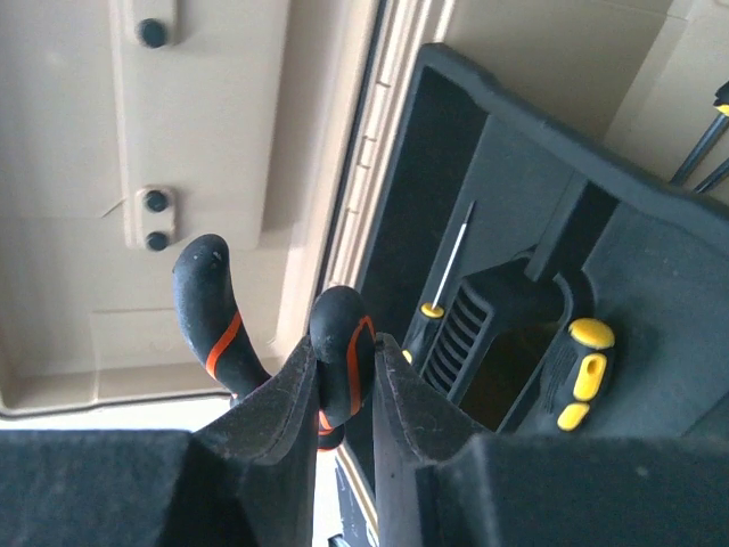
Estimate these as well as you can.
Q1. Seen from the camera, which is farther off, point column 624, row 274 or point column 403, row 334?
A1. point column 403, row 334

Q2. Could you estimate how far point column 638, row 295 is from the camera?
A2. about 0.204m

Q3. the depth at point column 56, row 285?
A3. about 0.314m

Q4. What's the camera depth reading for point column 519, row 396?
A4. about 0.254m

